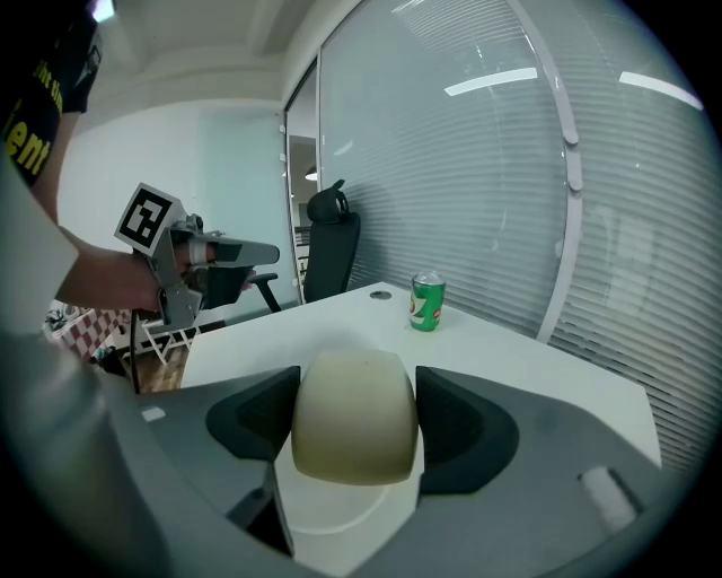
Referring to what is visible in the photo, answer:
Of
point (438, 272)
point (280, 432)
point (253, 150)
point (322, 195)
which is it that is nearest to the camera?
point (280, 432)

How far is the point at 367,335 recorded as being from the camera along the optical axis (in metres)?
0.335

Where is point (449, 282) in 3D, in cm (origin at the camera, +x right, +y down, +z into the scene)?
(26.8, -1.2, 47.7)

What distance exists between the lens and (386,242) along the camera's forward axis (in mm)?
655

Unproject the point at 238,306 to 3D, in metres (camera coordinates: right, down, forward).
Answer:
(-1.288, 0.210, 1.576)

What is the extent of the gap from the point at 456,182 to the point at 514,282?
299 millimetres

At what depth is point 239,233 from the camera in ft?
4.925

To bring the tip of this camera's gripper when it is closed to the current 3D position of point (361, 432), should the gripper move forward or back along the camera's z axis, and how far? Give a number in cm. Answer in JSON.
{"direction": "back", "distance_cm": 5.0}

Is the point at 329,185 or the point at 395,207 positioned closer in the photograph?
the point at 395,207

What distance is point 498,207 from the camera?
31.6 cm

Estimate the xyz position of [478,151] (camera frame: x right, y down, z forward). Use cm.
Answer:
(29.3, -33.3, 30.3)

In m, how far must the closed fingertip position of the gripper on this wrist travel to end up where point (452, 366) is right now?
0.221

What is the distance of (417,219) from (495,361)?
1.467ft

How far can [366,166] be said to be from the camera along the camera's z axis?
2.053 ft

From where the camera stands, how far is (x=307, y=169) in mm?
2025

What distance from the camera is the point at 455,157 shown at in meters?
0.356

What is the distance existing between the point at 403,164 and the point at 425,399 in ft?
2.087

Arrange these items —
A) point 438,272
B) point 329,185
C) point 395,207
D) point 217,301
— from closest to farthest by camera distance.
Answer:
point 217,301, point 438,272, point 395,207, point 329,185

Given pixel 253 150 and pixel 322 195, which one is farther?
pixel 253 150

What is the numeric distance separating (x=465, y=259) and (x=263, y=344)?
0.533 m

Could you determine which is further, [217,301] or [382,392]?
[217,301]

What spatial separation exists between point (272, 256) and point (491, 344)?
0.402 metres

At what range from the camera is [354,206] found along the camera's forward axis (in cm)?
75.3

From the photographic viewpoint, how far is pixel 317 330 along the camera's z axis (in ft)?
1.167

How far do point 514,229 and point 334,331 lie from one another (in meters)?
0.470

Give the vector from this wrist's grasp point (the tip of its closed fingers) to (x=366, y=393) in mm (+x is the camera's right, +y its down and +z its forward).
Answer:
(10, -6, -39)

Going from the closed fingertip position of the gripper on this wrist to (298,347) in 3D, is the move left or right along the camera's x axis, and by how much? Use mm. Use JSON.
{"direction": "left", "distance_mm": 111}
